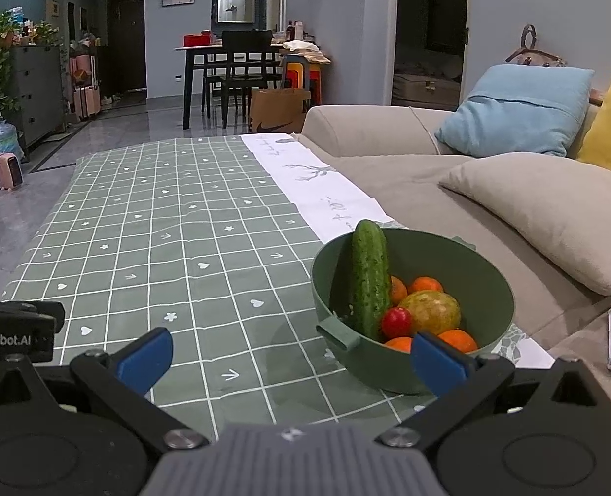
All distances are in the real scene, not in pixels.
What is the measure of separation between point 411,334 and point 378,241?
10.0cm

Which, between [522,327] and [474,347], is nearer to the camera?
[474,347]

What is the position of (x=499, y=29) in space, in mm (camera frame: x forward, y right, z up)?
(1239, 857, 949)

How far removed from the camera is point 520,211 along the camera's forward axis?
0.54 metres

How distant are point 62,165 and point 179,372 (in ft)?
8.44

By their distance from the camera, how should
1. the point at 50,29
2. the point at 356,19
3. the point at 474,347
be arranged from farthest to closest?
the point at 50,29
the point at 356,19
the point at 474,347

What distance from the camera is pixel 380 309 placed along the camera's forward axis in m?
0.34

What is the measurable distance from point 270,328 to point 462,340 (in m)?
0.19

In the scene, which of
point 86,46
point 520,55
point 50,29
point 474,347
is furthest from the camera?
point 86,46

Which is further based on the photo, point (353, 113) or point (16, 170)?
point (16, 170)

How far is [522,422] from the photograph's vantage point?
0.183 feet

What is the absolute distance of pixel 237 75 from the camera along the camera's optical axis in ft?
11.09

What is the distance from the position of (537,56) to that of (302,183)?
1087mm

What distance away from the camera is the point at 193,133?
9.614 ft

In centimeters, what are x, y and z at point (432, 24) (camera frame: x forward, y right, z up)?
(393.8, 166.0, 287.9)

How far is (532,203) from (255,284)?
456mm

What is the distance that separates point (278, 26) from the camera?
160.20 inches

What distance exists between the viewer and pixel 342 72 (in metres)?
2.65

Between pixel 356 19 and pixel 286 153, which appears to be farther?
pixel 356 19

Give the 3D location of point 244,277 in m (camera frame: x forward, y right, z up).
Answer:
(0.455, -0.076, -0.037)

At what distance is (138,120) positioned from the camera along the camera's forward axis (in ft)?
11.38

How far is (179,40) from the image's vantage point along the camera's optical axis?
13.743ft

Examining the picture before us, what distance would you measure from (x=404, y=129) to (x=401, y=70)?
303.5 centimetres
